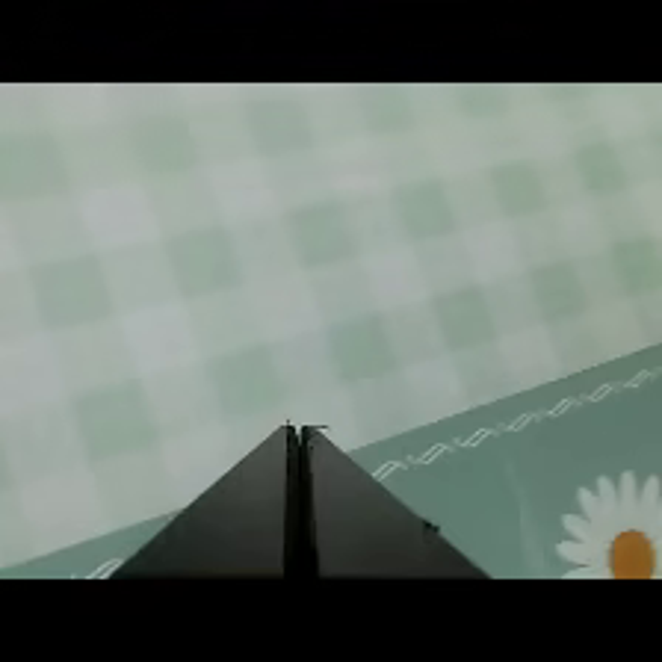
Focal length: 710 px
Range to the point at (166, 483), in centimetres? No need to be exact. Don't use digits.
=> forty centimetres
Determine the distance from the point at (471, 341) to the point at (166, 483). I need it in centimetres. No need to be exact. Don't use digits.
=> twenty-two centimetres
hey which is further back, the point at (471, 341) or the point at (87, 119)
=> the point at (471, 341)
Which sits in front relative to the camera, the point at (57, 554) or the point at (438, 335)?
=> the point at (57, 554)
How much is the distance from the point at (589, 205) to the point at (57, 554), in centimetres? No need to be exact. Don't use digits.
=> forty-four centimetres
Can you tell me which is farther away, the point at (223, 196) or the point at (589, 205)?
=> the point at (589, 205)
